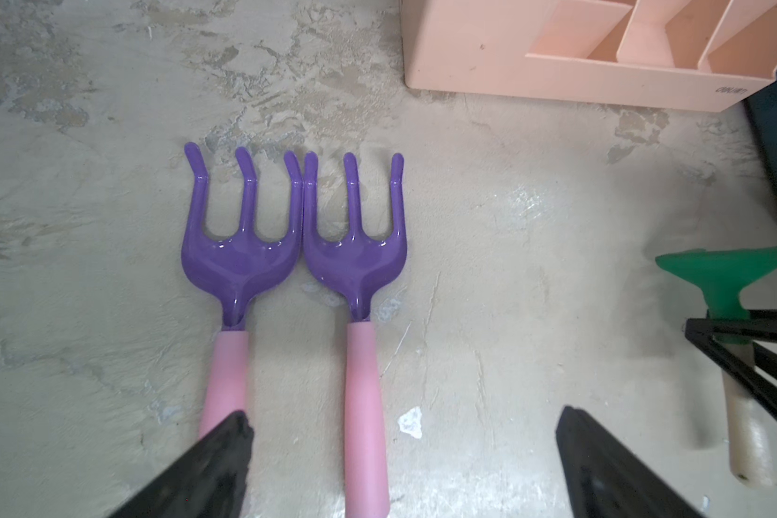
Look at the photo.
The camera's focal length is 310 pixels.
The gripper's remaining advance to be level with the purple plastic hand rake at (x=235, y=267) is 112 millimeters.
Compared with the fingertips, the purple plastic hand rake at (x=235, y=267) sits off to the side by 112 millimeters left.
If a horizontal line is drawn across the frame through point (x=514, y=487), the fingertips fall above it.
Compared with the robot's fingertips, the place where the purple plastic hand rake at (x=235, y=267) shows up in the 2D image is higher.
